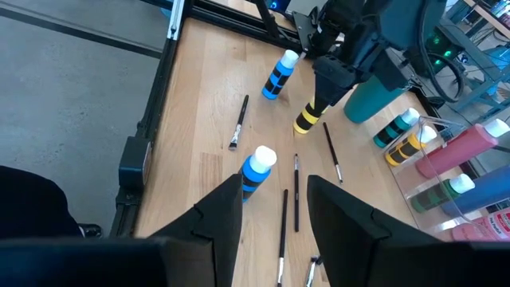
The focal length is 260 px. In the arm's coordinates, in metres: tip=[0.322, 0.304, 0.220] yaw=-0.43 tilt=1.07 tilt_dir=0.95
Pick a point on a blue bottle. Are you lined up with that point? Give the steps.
Blue bottle: pixel (284, 68)
Where the gripper would land, going straight down: (193, 286)
Offset right in the image ≈ 0.103 m
Offset up in the image ≈ 0.346 m
Image right, in the arm's axes = (cos(yaw), sin(yaw)) = (cos(-0.43), sin(-0.43)) = (0.909, -0.417)
Image up, in the arm's axes = (-sin(yaw), cos(yaw)) = (0.417, 0.909)
Move = offset right · image right + offset up · image up = 0.103 · (0.909, -0.417) + 0.346 · (0.417, 0.909) = (0.238, 0.272) m
New position = tip + move = (0.322, 0.304) + (0.238, 0.272) = (0.560, 0.576) m
Distance to move = √(0.238² + 0.272²) = 0.361 m
Lined up (within 0.02 m)? 0.361 ≥ 0.02, so no
